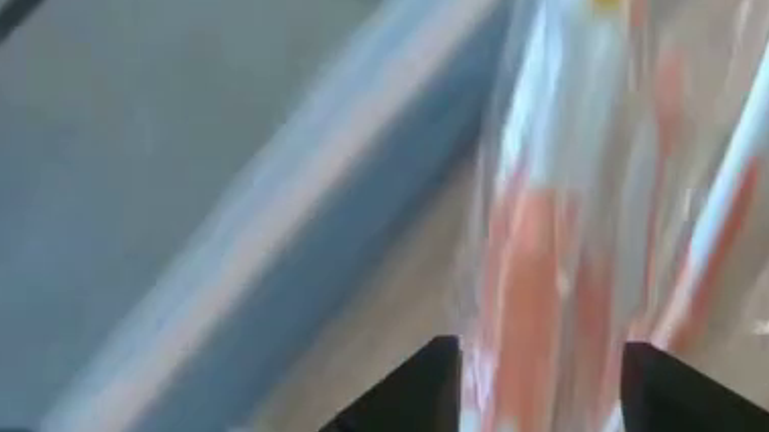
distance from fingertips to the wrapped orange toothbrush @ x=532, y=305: 0.03 m
